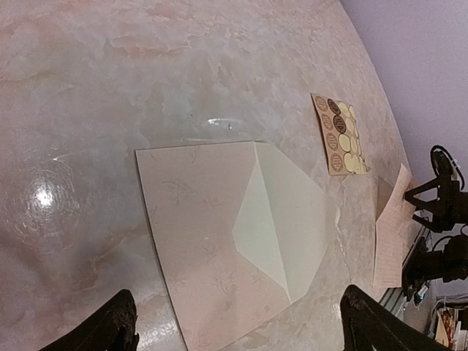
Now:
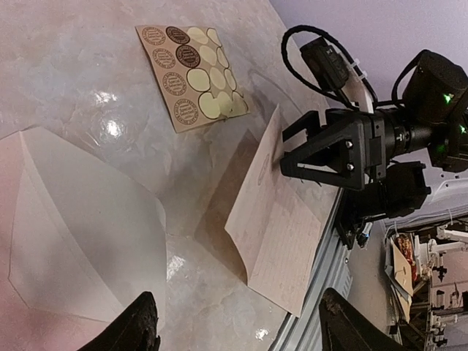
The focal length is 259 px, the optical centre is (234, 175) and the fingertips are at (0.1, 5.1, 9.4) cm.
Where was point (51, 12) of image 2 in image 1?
[265, 65]
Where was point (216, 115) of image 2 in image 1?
[351, 170]
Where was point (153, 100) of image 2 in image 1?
[320, 149]
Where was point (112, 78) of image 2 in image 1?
[300, 126]
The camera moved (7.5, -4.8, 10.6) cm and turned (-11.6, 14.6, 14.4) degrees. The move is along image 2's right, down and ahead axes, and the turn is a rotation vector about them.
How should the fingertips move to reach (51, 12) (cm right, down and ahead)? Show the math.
Same point in image 1: (265, 65)
Lens distortion: too large to triangulate
Depth by eye ≈ 14.1 cm
Right of the camera ≈ -14.7 cm
Down from the camera ≈ -13.2 cm
Offset = (right, down, depth) − fingertips = (-14.7, -13.2, 14.1) − (0.1, 5.1, 9.4) = (-14.8, -18.3, 4.7) cm
Between the fingers? no
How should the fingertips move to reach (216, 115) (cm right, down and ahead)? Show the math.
Same point in image 1: (351, 170)
Lens distortion: too large to triangulate
Depth by eye ≈ 23.9 cm
Right of the camera ≈ -1.8 cm
Down from the camera ≈ -5.7 cm
Offset = (right, down, depth) − fingertips = (-1.8, -5.7, 23.9) − (0.1, 5.1, 9.4) = (-1.9, -10.8, 14.5) cm
Between the fingers? no
